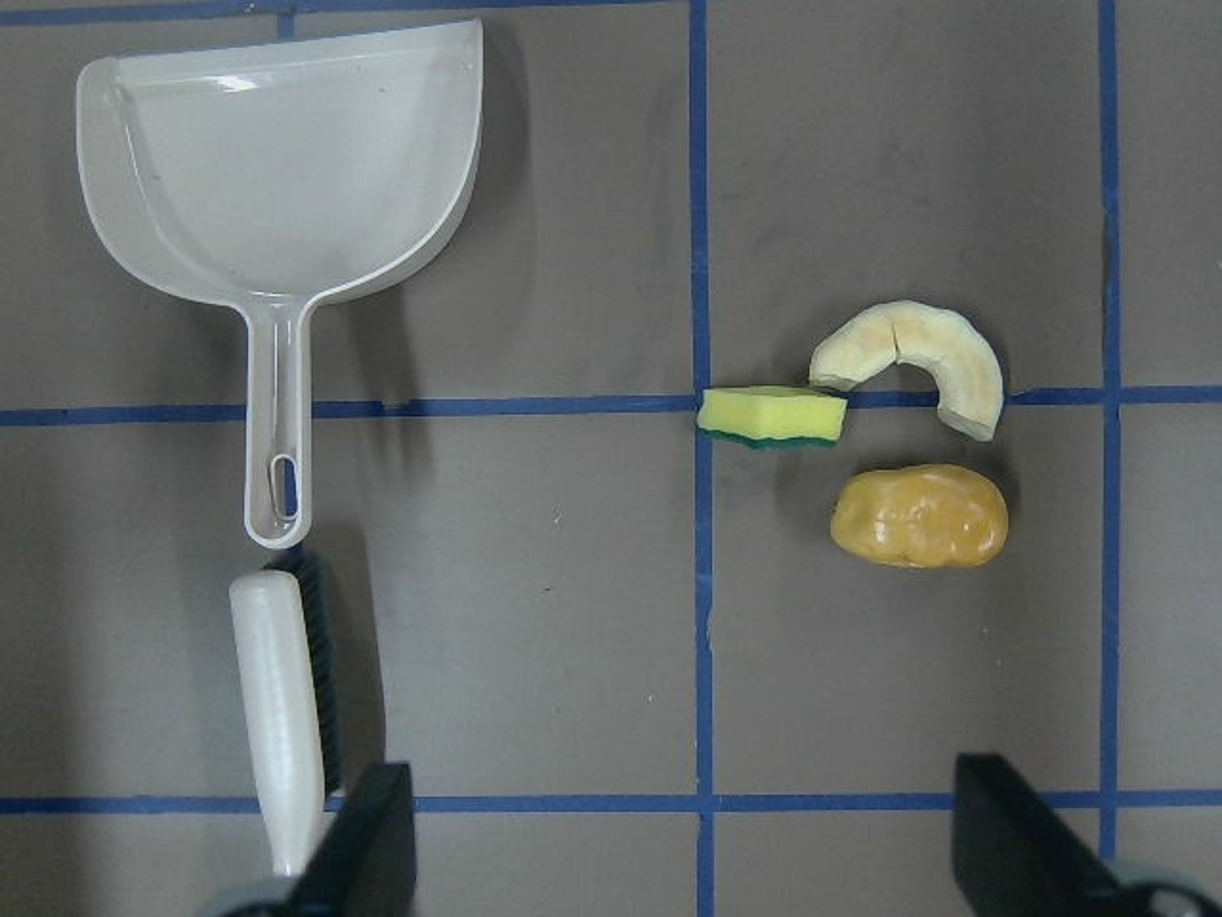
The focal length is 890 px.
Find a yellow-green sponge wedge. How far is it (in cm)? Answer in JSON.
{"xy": [772, 415], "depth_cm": 47.4}
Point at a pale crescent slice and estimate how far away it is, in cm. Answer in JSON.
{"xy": [919, 358], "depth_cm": 49.7}
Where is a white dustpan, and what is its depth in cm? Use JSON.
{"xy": [287, 172], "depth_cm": 52.3}
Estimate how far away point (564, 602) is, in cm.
53.0
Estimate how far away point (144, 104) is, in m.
0.517
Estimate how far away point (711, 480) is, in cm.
52.7
